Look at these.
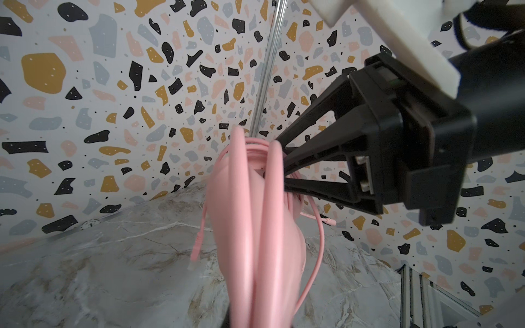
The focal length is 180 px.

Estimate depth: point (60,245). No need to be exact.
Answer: 410 mm
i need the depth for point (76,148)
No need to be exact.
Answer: 408 mm
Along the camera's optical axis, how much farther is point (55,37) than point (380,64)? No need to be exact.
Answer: 196 mm
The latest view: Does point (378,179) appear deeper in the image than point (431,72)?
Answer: yes
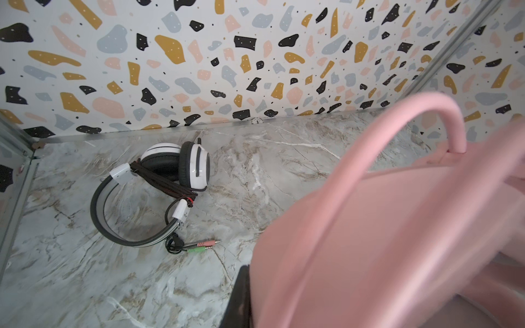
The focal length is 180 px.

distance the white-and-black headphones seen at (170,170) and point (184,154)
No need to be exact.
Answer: 40 mm
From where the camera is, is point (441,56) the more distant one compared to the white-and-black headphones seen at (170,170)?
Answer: yes
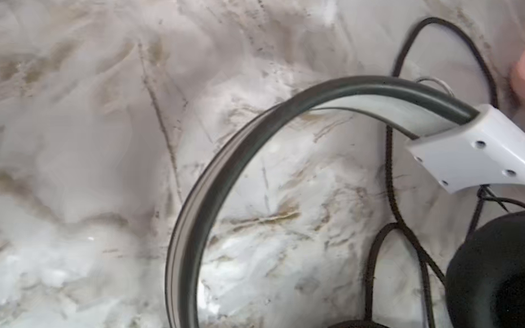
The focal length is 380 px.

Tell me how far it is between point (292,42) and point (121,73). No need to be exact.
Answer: 127 mm
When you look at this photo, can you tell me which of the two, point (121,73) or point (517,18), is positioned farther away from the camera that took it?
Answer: point (517,18)
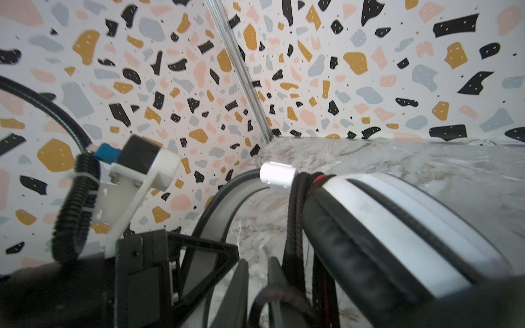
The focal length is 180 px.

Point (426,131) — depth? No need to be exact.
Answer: 423 mm
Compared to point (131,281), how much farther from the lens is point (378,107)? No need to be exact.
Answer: 354 mm
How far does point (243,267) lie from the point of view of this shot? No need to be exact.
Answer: 84 mm
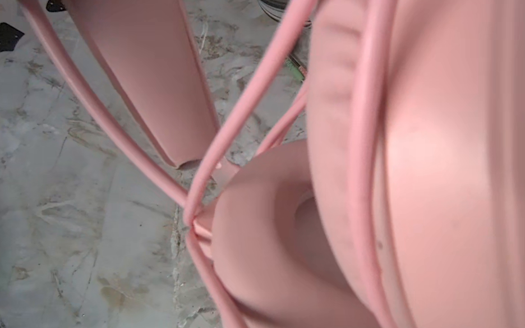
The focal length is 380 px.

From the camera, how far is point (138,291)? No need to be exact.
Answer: 431 mm
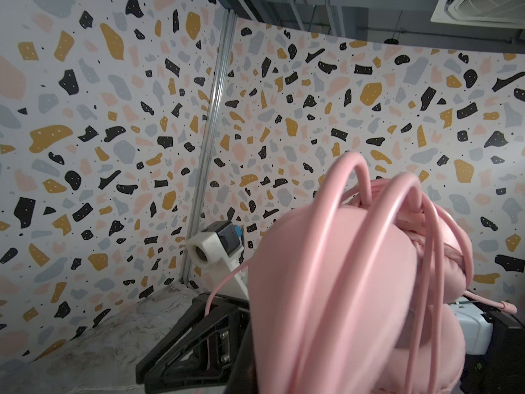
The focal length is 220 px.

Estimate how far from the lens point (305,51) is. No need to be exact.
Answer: 721 mm
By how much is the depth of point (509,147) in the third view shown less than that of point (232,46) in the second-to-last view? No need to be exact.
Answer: 340 mm
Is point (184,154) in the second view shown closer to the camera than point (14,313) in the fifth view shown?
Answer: yes
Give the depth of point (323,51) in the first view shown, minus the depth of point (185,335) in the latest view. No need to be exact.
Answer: 428 mm
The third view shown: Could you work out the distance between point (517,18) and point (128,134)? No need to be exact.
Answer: 450 mm
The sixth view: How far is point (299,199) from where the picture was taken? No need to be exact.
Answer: 758 mm
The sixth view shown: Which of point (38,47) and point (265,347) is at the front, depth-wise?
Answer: point (265,347)
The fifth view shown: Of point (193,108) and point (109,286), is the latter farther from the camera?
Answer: yes
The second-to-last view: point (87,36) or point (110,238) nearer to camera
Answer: point (87,36)
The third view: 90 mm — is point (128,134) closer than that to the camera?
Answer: no
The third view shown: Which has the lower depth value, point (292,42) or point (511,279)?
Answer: point (511,279)
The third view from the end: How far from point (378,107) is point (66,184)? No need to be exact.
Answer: 752 mm
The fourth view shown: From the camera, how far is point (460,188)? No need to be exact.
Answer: 301 mm
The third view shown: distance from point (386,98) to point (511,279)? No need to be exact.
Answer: 85 mm
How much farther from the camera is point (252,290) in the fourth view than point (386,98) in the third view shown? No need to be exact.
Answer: 122 mm
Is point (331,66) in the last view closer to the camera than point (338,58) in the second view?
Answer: no
